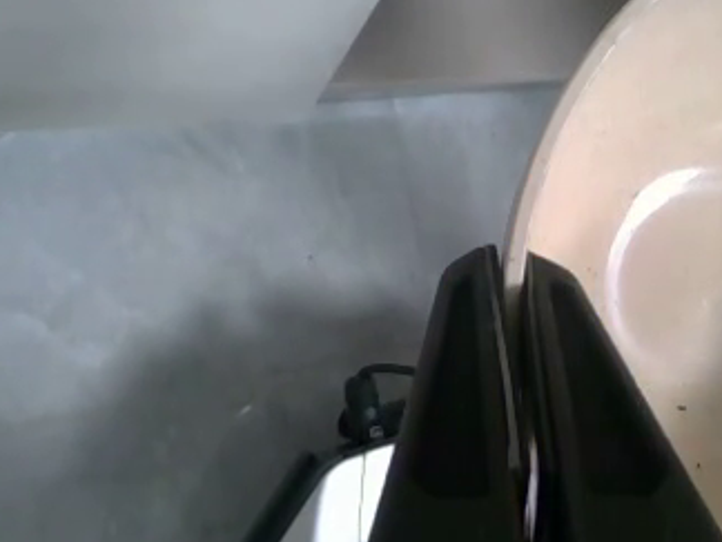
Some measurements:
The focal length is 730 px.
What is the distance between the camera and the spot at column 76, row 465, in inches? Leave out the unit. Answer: 25.5
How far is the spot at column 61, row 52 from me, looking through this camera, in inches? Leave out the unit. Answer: 18.2
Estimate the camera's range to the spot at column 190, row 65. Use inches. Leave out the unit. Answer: 20.2
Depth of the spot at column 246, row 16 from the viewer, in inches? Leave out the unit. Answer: 17.8
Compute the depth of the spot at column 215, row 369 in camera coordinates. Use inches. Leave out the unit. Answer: 27.2
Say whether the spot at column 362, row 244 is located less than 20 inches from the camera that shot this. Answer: No
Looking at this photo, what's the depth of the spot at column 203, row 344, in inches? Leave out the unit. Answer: 27.2
